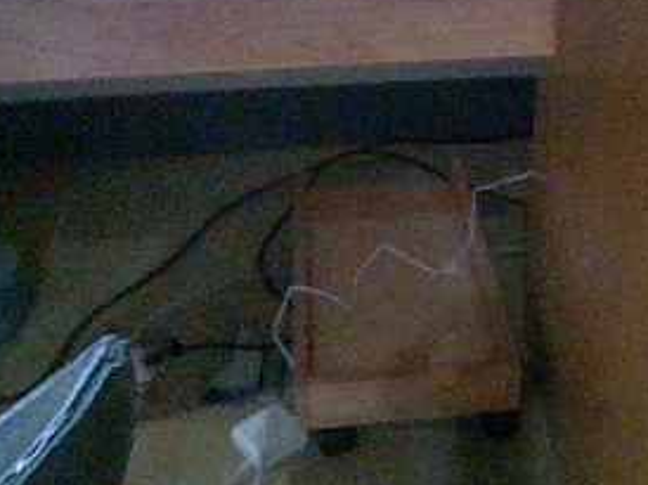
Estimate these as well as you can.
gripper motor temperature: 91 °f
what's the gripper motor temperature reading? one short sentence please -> the gripper motor temperature reads 91 °f.
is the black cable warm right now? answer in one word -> unknown
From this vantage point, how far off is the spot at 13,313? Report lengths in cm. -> 130.7 centimetres.
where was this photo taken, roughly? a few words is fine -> under a wooden desk
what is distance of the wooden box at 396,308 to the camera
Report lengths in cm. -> 116.9 centimetres.
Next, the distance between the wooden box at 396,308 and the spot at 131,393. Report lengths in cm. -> 107.0 centimetres.
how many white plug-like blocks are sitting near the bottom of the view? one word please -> one
